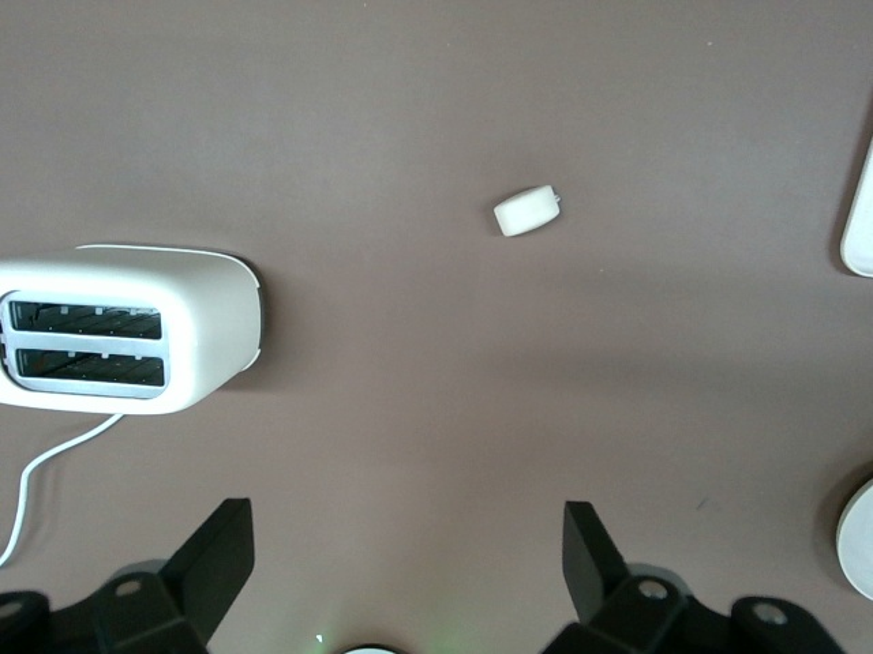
- After spinning the image half a turn, is the cream two-slot toaster on the right-hand side?
- yes
- Suppose I mirror this picture across its horizontal axis. Would the cream two-slot toaster then appear on the left or right?
- left
